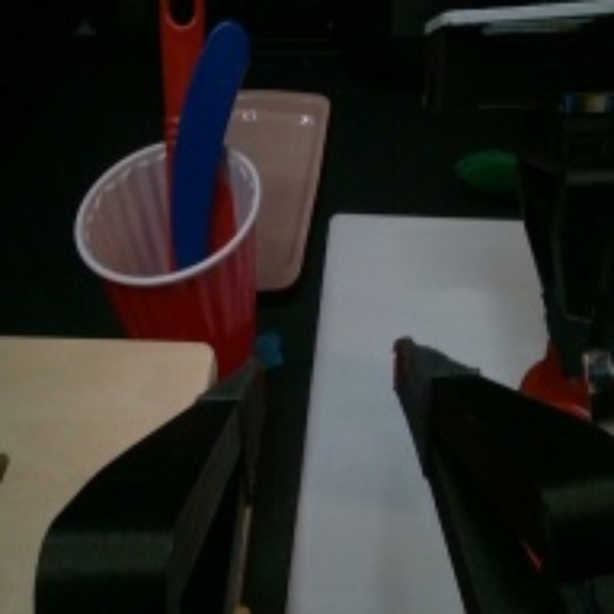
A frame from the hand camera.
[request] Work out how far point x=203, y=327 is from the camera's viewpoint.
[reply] Its depth is about 25.1 cm.
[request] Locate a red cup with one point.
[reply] x=190, y=321
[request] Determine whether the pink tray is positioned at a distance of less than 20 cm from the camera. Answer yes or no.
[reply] no
